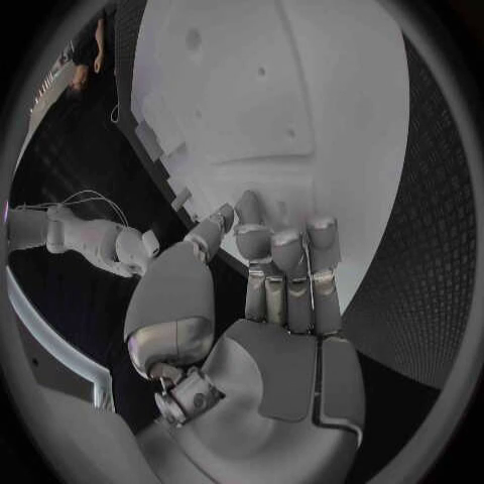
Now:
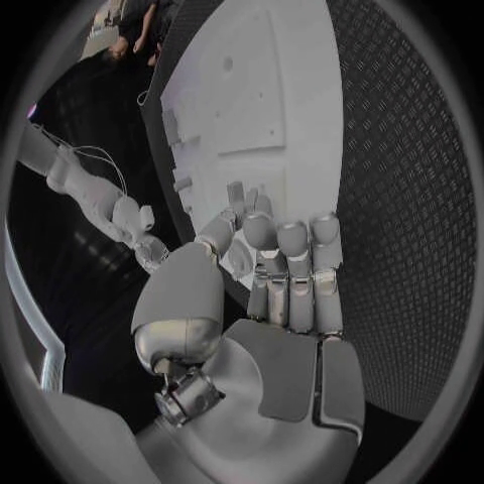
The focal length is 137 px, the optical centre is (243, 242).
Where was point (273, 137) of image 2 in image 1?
[295, 140]
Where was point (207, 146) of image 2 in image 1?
[197, 153]
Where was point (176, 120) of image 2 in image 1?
[153, 132]
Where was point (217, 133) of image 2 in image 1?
[205, 139]
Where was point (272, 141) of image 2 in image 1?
[294, 146]
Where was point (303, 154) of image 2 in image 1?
[342, 162]
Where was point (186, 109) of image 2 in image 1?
[158, 118]
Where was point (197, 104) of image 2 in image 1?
[170, 106]
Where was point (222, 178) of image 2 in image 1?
[226, 190]
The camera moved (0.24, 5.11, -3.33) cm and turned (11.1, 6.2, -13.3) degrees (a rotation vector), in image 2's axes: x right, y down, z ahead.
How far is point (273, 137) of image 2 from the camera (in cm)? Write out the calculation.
In image 1: (295, 140)
Lens distortion: too large to triangulate
Estimated depth ≈ 10.9 cm
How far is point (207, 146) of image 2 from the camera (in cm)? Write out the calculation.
In image 1: (197, 153)
Lens distortion: too large to triangulate
Estimated depth ≈ 19.4 cm
